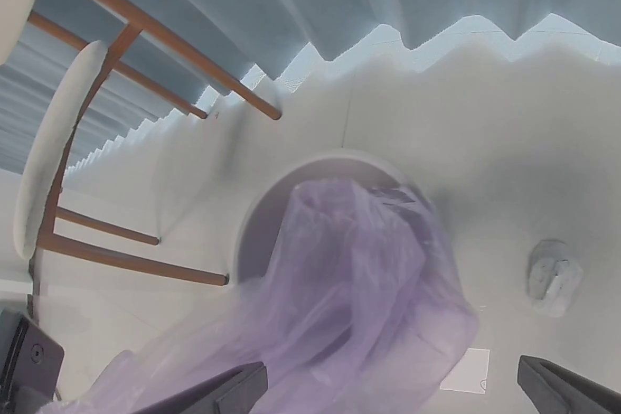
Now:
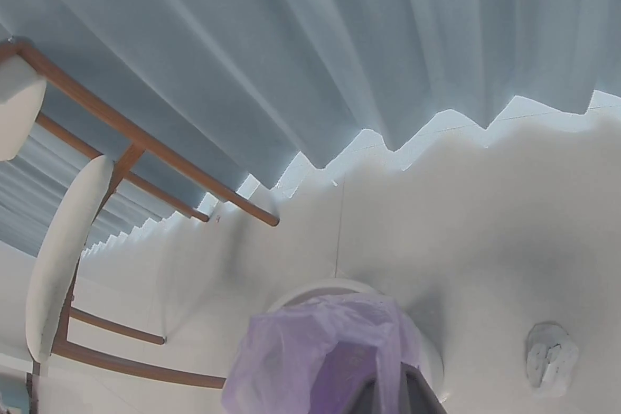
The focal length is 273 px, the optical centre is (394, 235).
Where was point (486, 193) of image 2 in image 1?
[507, 104]
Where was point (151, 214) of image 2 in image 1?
[147, 114]
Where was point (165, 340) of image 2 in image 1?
[159, 241]
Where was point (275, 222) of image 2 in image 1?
[278, 115]
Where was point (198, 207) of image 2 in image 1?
[196, 104]
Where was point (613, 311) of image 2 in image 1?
[619, 243]
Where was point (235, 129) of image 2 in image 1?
[242, 15]
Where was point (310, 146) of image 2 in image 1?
[321, 36]
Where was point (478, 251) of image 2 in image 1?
[491, 159]
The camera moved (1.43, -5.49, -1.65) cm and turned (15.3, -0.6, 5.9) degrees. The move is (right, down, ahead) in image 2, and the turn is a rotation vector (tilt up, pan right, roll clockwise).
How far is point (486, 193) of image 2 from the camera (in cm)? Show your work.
Match in image 1: (507, 104)
Lens distortion: too large to triangulate
Depth ≈ 54.7 cm
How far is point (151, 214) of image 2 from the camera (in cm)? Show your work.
Match in image 1: (147, 114)
Lens distortion: too large to triangulate
Depth ≈ 85.7 cm
